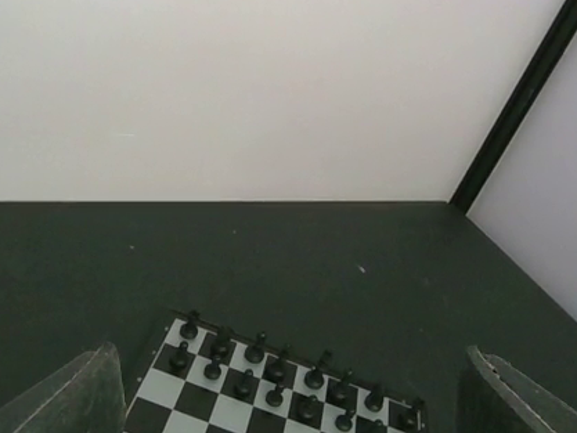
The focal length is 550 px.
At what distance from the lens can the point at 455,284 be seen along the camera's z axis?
767 mm

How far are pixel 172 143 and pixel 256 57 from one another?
149mm

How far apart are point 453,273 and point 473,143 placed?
0.28 meters

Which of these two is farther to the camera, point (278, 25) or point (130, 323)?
point (278, 25)

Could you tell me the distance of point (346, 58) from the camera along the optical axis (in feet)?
2.34

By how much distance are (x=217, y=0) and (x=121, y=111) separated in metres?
0.17

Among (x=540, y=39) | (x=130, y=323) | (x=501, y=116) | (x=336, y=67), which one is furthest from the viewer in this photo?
(x=501, y=116)

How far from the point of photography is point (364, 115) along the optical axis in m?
0.79

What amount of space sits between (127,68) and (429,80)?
0.45 m

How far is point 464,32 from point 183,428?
645 millimetres

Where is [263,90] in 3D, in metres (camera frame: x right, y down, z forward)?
(-0.032, -0.161, 0.688)

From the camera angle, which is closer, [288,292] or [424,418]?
[424,418]

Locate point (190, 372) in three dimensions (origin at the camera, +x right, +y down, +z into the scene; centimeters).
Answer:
(-8.7, 13.8, 48.4)

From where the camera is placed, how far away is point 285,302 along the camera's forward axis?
24.48 inches

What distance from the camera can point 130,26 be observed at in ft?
1.85

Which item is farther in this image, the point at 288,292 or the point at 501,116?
the point at 501,116

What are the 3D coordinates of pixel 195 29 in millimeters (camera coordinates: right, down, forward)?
(-103, -209, 597)

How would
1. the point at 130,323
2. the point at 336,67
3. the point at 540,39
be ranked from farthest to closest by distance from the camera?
the point at 540,39, the point at 336,67, the point at 130,323

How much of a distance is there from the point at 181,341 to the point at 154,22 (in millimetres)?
332

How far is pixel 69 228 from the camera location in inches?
23.84

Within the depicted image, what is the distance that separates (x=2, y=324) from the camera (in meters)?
0.48

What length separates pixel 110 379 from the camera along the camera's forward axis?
0.09 metres

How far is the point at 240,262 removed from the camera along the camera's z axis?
0.65m
